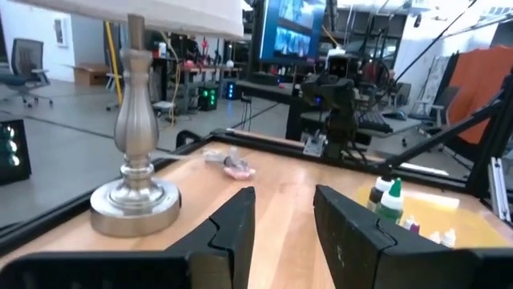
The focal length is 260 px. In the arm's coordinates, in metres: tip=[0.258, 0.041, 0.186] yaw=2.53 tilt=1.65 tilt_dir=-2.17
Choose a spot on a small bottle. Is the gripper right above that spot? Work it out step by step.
Small bottle: pixel (389, 209)
Where the gripper would land: below the picture
Offset right in the picture ≈ 0.183 m
Offset up in the picture ≈ 0.218 m
Picture right, in the arm's axes = (cos(yaw), sin(yaw)) = (cos(2.53), sin(2.53)) = (-0.819, 0.574)
Picture up, in the arm's axes = (-sin(yaw), cos(yaw)) = (-0.574, -0.819)
Move = offset right × picture right + offset up × picture up = 0.183 × (-0.819, 0.574) + 0.218 × (-0.574, -0.819) = (-0.275, -0.073) m
New position = tip + move = (0.258, 0.041) + (-0.275, -0.073) = (-0.017, -0.032) m
Distance to move = √((-0.275)² + (-0.073)²) = 0.285 m
Lined up (within 0.02 m)? 0.285 ≥ 0.02, so no
